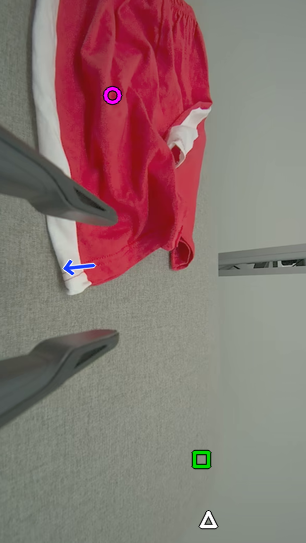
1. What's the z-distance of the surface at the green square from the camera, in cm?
36.2 cm from the camera.
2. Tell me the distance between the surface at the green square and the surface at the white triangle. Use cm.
I'd say 54.8 cm.
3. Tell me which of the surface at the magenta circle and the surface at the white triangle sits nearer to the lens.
I'd say the surface at the magenta circle.
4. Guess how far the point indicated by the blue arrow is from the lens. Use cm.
Roughly 17.2 cm.
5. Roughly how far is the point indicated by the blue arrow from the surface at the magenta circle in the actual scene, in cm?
About 13.1 cm apart.
